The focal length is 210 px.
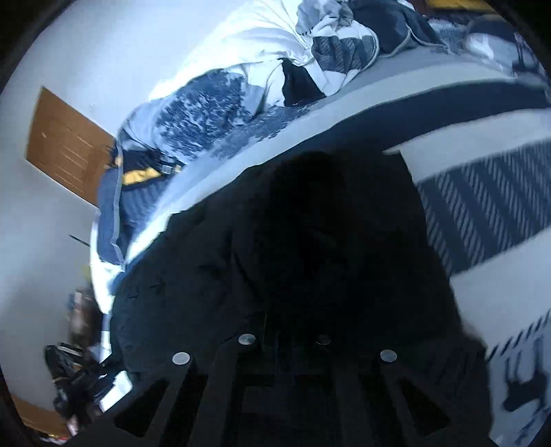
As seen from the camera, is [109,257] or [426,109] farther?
[109,257]

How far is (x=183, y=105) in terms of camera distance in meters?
0.442

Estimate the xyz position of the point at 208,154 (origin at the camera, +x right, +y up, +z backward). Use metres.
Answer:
(-0.197, 0.246, -0.536)

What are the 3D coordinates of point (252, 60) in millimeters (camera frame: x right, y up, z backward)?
(-59, 406, -343)

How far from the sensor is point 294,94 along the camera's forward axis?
0.365 m

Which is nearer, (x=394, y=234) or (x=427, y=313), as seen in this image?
(x=427, y=313)

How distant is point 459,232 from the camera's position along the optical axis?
13.2 cm

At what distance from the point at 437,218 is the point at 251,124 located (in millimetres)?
453

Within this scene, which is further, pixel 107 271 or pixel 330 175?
pixel 107 271

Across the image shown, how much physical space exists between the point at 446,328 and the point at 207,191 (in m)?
0.446

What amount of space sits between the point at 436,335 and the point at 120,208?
0.915m

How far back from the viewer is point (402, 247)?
0.134 metres

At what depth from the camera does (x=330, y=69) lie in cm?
30.0

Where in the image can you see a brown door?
[65,144]

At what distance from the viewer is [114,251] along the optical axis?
0.645 m

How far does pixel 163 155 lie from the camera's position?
623 mm

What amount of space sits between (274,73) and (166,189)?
0.510 metres

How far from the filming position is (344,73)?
29.8 centimetres
